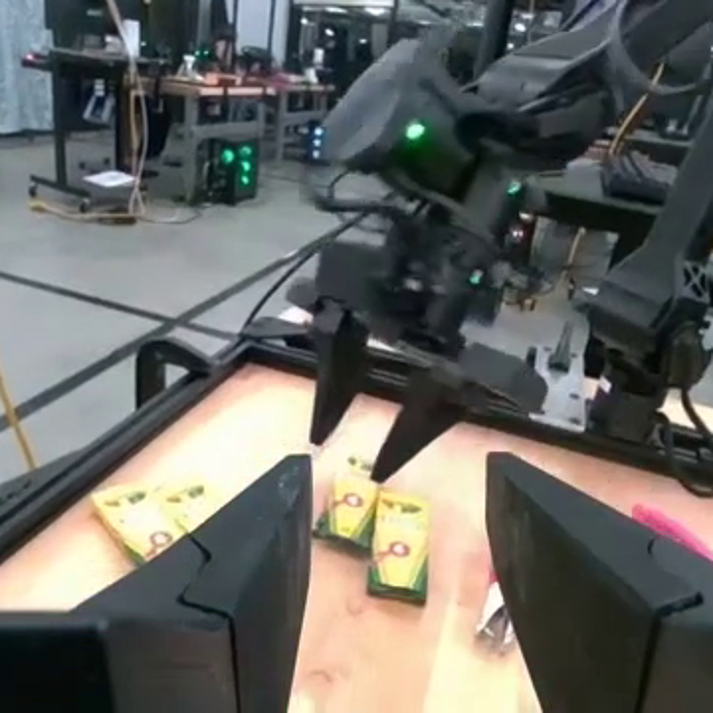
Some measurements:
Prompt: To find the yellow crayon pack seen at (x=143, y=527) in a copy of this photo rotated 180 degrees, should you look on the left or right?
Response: Right

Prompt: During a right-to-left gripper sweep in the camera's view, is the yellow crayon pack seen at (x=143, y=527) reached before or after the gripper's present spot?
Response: After

